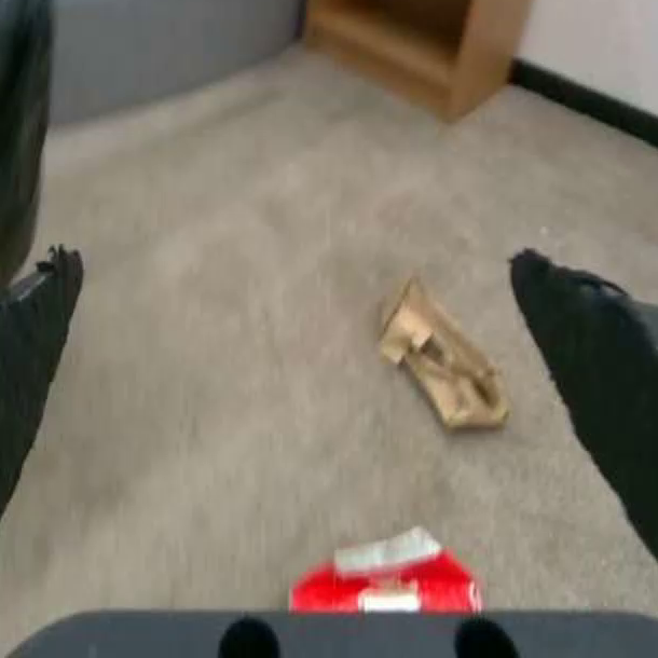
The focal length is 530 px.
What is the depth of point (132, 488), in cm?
47.1
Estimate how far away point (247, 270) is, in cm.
68.1
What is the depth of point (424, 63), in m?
1.084
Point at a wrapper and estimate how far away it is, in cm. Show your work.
Location: (386, 583)
Edge pixels: (312, 570), (467, 570)
Size in the image = 467 − 312 = 155 px
Real size ≈ 12.3 cm
Distance from the camera = focal length × real size / size in the image = 530 × 12.3 / 155 = 42.1 cm
